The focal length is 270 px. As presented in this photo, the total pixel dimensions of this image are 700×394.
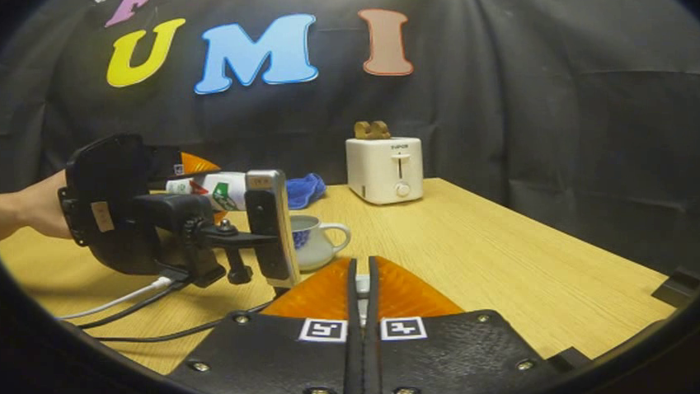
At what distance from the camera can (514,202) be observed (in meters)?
0.649

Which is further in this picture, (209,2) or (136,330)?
(209,2)

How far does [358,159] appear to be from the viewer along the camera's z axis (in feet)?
1.932

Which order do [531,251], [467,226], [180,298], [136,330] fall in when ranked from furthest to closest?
[467,226], [531,251], [180,298], [136,330]

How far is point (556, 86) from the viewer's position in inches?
18.82

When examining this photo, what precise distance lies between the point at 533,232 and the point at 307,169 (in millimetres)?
587

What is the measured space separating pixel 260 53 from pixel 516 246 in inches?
29.92

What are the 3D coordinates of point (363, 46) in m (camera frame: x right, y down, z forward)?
(0.043, -0.482, 0.660)

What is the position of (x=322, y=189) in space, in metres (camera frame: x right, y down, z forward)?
(-0.063, -0.022, 0.634)

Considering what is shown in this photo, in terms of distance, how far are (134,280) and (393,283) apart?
28.5 centimetres

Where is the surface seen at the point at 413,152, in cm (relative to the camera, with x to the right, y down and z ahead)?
(12.6, -10.0, 51.5)

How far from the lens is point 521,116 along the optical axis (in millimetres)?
587

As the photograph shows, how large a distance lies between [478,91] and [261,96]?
614 mm

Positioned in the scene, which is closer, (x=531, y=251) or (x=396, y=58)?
(x=531, y=251)

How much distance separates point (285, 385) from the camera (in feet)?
0.155

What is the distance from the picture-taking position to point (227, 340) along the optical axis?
6.2cm

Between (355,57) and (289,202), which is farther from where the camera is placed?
(355,57)

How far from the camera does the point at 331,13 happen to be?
2.053 ft

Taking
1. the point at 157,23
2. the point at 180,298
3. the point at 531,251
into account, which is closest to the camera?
the point at 180,298

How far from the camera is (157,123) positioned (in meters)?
0.628

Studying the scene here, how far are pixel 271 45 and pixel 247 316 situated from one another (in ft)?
2.525

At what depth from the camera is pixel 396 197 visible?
54.1 cm

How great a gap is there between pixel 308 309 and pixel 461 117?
0.791m
